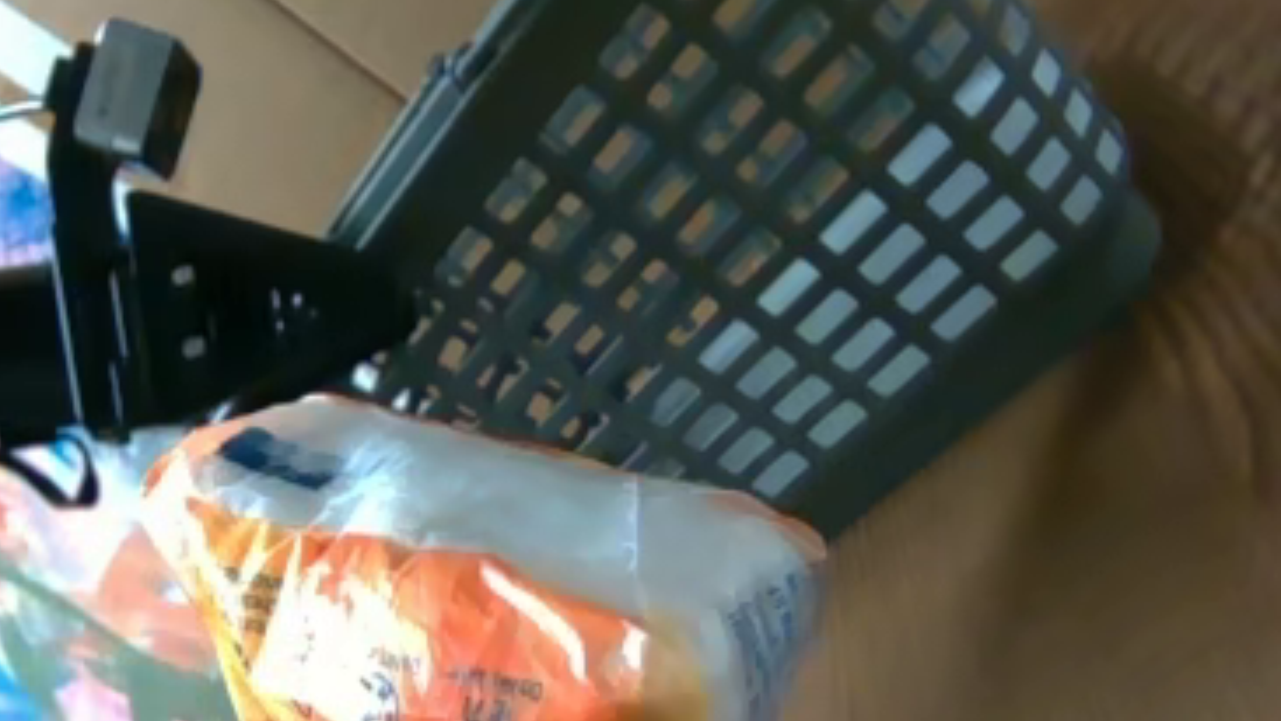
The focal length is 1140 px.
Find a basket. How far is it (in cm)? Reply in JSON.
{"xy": [761, 218], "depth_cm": 44.8}
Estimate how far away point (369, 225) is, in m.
0.458
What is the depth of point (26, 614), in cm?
120.7
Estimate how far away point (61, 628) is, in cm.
121.9
